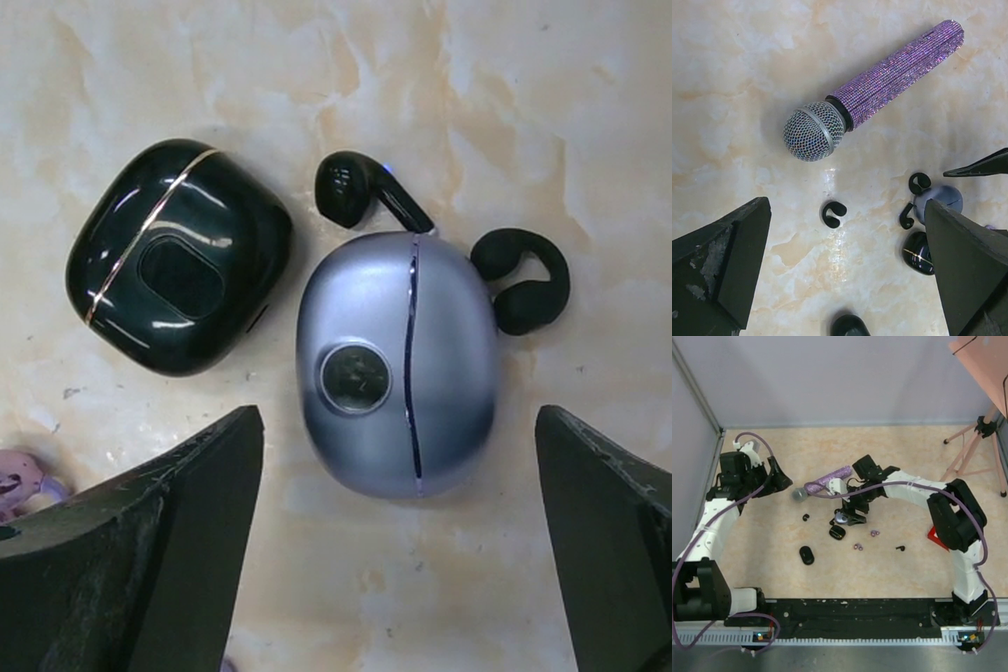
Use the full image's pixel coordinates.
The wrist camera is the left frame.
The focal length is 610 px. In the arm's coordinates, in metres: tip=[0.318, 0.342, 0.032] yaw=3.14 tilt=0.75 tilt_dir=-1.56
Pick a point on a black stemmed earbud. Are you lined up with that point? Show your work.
Black stemmed earbud: at (367, 191)
Going straight down, the gripper lands at: (398, 423)
Gap right in the picture ≈ -0.008 m
Gap up in the picture ≈ 0.056 m
Picture right, in the arm's axes = (cos(yaw), sin(yaw)) = (cos(3.14), sin(3.14)) = (-1.000, 0.002)
Picture up, in the arm's axes = (-sin(yaw), cos(yaw)) = (-0.002, -1.000)
Move = gap right × picture right + gap up × picture up = -0.008 × (-1.000, 0.002) + 0.056 × (-0.002, -1.000) = (0.008, -0.056) m
New position = tip + move = (0.318, 0.342) + (0.008, -0.056) = (0.326, 0.286) m
Distance to move = √(0.008² + (-0.056)²) = 0.057 m
Lined up (within 0.02 m)? 0.057 ≥ 0.02, so no
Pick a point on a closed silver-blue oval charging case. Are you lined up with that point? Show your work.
Closed silver-blue oval charging case: at (395, 363)
Going straight down, the gripper lands at: (398, 423)
Gap right in the picture ≈ -0.001 m
Gap up in the picture ≈ 0.017 m
Picture right, in the arm's axes = (cos(yaw), sin(yaw)) = (cos(3.14), sin(3.14)) = (-1.000, 0.002)
Picture up, in the arm's axes = (-sin(yaw), cos(yaw)) = (-0.002, -1.000)
Move = gap right × picture right + gap up × picture up = -0.001 × (-1.000, 0.002) + 0.017 × (-0.002, -1.000) = (0.001, -0.017) m
New position = tip + move = (0.318, 0.342) + (0.001, -0.017) = (0.319, 0.325) m
Distance to move = √(0.001² + (-0.017)²) = 0.017 m
Lined up (within 0.02 m)? 0.017 < 0.02, so yes
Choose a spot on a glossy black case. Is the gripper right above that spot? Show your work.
Glossy black case: at (178, 254)
Going straight down, the gripper lands at: (398, 423)
Gap right in the picture ≈ -0.050 m
Gap up in the picture ≈ 0.041 m
Picture right, in the arm's axes = (cos(yaw), sin(yaw)) = (cos(3.14), sin(3.14)) = (-1.000, 0.002)
Picture up, in the arm's axes = (-sin(yaw), cos(yaw)) = (-0.002, -1.000)
Move = gap right × picture right + gap up × picture up = -0.050 × (-1.000, 0.002) + 0.041 × (-0.002, -1.000) = (0.050, -0.041) m
New position = tip + move = (0.318, 0.342) + (0.050, -0.041) = (0.368, 0.301) m
Distance to move = √(0.050² + (-0.041)²) = 0.065 m
Lined up (within 0.02 m)? 0.065 ≥ 0.02, so no
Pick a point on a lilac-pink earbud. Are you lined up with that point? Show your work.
Lilac-pink earbud: at (3, 483)
Going straight down, the gripper lands at: (398, 423)
Gap right in the picture ≈ -0.104 m
Gap up in the picture ≈ -0.019 m
Picture right, in the arm's axes = (cos(yaw), sin(yaw)) = (cos(3.14), sin(3.14)) = (-1.000, 0.002)
Picture up, in the arm's axes = (-sin(yaw), cos(yaw)) = (-0.002, -1.000)
Move = gap right × picture right + gap up × picture up = -0.104 × (-1.000, 0.002) + (-0.019) × (-0.002, -1.000) = (0.104, 0.019) m
New position = tip + move = (0.318, 0.342) + (0.104, 0.019) = (0.422, 0.361) m
Distance to move = √(0.104² + 0.019²) = 0.106 m
Lined up (within 0.02 m)? 0.106 ≥ 0.02, so no
